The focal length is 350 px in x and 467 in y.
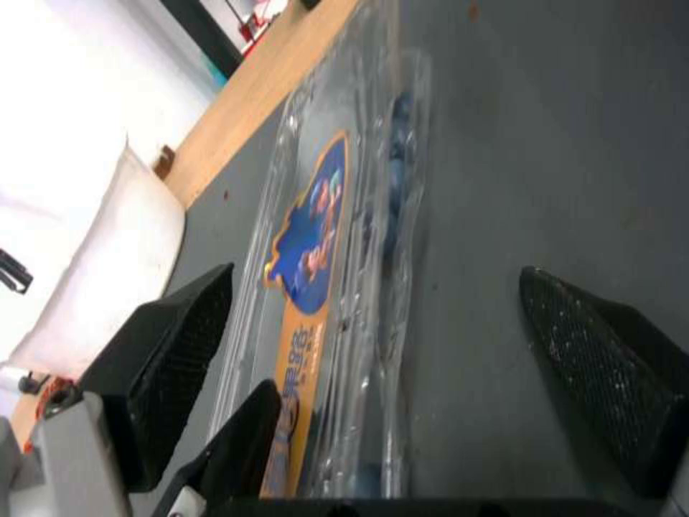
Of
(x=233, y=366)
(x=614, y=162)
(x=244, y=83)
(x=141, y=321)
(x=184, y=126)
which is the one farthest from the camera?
(x=184, y=126)

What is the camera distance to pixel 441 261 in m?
0.16

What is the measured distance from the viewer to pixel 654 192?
112mm

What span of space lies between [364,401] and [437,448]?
0.04 m

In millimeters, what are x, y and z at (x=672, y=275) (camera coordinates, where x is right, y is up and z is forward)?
(96, -3, 101)

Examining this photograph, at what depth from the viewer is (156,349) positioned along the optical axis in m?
0.08

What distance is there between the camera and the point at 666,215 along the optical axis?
10.7 centimetres

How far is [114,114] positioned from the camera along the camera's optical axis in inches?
21.84

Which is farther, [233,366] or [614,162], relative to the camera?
[233,366]

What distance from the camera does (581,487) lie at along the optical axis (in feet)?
0.32

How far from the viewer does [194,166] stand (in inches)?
19.64

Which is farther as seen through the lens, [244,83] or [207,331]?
[244,83]

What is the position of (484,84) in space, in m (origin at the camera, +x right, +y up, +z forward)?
(0.073, 0.070, 0.181)

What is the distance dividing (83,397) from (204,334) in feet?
0.11

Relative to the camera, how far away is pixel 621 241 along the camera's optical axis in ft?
0.37

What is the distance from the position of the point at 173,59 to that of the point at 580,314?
79.6cm

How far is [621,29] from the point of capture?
0.466ft

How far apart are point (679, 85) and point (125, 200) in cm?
40.5

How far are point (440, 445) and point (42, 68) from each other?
65.8 centimetres

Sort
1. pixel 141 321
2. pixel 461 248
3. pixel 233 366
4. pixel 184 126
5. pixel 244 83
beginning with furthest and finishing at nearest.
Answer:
pixel 184 126 → pixel 244 83 → pixel 233 366 → pixel 461 248 → pixel 141 321

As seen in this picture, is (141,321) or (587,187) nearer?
(141,321)

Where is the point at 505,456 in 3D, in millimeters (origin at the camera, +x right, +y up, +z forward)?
(52, -47, 112)

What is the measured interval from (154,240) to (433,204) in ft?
1.03
